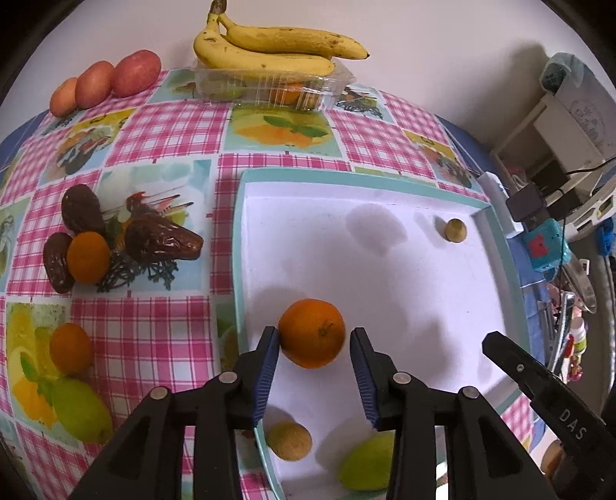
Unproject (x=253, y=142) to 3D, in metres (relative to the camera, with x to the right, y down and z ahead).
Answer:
(-0.054, -0.119, 0.192)

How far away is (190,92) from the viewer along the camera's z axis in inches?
8.41

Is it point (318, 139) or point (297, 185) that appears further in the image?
point (318, 139)

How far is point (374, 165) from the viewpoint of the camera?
22.2 cm

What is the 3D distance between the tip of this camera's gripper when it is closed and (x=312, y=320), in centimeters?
1.6

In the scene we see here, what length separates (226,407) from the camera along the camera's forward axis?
64mm

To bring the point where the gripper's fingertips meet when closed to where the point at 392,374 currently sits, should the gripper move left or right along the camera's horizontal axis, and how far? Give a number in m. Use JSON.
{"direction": "right", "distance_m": 0.031}

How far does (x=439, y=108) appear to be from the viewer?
0.369 meters

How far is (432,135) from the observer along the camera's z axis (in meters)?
0.323

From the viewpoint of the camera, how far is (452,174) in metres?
0.271

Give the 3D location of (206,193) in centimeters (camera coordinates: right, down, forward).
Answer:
(-8.3, -6.1, 16.7)

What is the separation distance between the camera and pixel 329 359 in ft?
0.397

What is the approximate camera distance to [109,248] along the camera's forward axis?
0.431 ft

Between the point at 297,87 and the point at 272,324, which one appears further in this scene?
the point at 297,87

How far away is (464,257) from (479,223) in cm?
7.5

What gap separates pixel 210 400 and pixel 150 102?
33.4 centimetres

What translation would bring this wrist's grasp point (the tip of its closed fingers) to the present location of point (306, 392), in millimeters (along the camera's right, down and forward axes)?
(-3, 42, 5)

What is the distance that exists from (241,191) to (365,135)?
187mm

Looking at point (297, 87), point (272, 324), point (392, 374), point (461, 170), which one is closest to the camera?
point (392, 374)

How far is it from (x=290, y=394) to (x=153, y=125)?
0.924 ft

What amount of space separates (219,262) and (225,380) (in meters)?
0.096

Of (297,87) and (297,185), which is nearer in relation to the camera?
(297,185)

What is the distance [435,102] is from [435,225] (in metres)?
0.363

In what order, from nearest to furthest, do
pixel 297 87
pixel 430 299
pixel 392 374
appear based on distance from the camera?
pixel 392 374 < pixel 430 299 < pixel 297 87

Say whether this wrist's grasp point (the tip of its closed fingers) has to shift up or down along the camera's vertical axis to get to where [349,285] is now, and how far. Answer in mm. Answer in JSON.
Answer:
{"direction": "up", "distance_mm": 24}

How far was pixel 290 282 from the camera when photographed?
0.518 ft

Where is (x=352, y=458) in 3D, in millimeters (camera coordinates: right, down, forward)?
(25, 119, 113)
